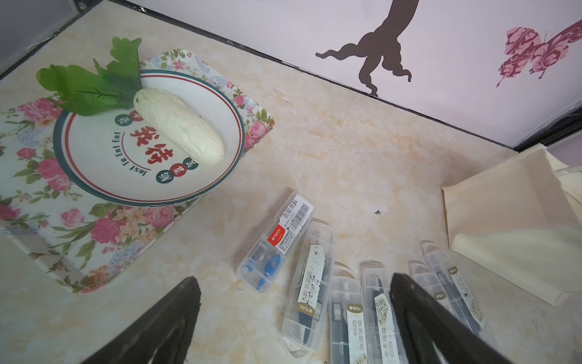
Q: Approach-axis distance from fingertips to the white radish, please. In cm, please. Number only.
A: 17.1
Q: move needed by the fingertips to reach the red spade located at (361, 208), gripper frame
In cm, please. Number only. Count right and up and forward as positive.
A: Not in the image.
